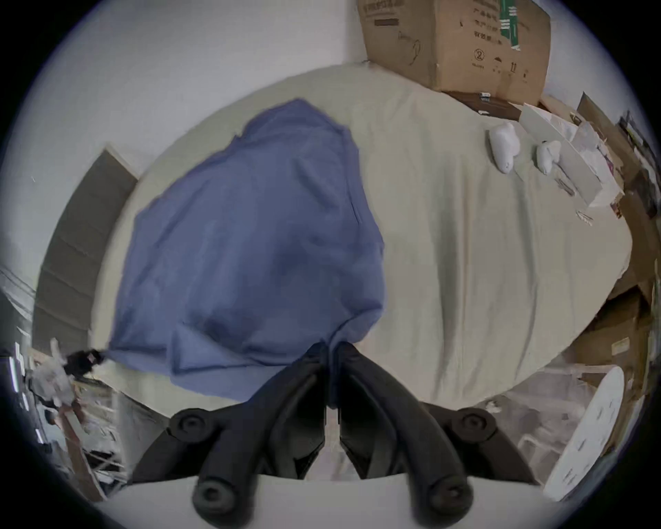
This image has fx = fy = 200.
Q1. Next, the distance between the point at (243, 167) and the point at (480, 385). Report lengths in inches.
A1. Around 16.2 in.

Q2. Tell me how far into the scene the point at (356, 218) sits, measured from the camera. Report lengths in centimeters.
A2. Maybe 21.0 cm.

